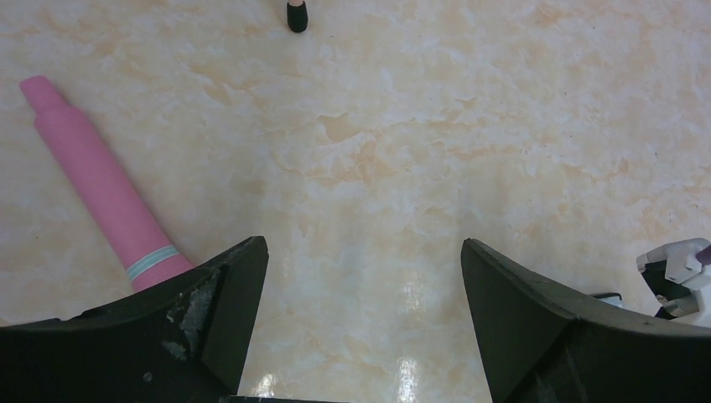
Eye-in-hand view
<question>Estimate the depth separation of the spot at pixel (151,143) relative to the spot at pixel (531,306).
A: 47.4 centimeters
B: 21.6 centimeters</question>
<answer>B</answer>
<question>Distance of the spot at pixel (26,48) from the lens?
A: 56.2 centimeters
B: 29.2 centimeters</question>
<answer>B</answer>
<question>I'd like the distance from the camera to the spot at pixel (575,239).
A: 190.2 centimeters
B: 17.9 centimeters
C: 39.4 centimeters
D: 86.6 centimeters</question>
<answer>C</answer>
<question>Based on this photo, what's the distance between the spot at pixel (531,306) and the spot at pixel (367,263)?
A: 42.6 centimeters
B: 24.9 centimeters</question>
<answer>B</answer>
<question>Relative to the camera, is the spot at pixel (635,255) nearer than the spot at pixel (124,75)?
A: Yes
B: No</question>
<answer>B</answer>
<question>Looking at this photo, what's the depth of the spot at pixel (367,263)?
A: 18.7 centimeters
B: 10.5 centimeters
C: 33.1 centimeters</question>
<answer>C</answer>
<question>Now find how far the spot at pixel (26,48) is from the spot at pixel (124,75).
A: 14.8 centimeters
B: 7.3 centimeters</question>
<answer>B</answer>
